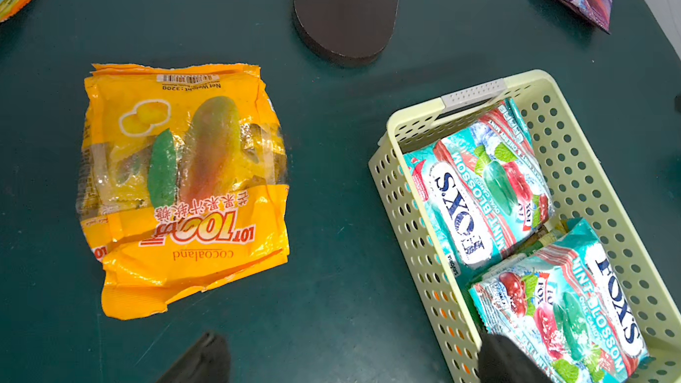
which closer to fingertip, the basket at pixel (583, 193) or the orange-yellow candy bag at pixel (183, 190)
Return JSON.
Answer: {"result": "orange-yellow candy bag"}
